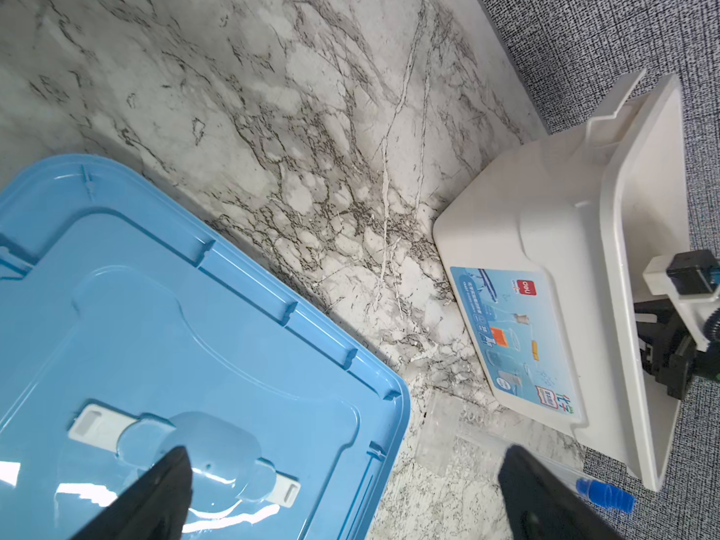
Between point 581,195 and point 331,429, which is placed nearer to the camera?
point 581,195

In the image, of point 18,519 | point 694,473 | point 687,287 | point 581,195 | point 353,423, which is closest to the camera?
point 18,519

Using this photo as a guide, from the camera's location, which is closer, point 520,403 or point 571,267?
point 571,267

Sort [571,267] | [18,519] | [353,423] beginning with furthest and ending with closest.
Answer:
[353,423], [571,267], [18,519]

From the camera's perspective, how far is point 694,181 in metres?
0.606

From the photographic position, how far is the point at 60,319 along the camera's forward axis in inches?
6.63

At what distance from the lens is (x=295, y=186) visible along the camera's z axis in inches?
10.40

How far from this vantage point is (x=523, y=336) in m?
0.348

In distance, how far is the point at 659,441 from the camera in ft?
1.184

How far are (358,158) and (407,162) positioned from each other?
0.066 metres

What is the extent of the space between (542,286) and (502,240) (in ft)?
0.165

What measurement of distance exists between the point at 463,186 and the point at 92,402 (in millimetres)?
397

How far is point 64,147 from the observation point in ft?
0.567

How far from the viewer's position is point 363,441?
308 millimetres

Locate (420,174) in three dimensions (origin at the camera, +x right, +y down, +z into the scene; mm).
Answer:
(64, -95, 360)

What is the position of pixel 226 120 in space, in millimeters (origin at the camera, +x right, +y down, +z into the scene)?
(-93, -97, 228)

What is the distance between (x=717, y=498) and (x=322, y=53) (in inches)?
37.14

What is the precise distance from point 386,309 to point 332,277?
7.4 centimetres

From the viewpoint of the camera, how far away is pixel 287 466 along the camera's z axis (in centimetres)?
25.7

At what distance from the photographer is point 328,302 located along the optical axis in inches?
11.29

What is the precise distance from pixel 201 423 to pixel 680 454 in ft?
2.967

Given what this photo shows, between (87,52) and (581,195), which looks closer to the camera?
(87,52)

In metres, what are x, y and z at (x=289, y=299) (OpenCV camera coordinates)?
(-0.055, 0.021, 0.254)
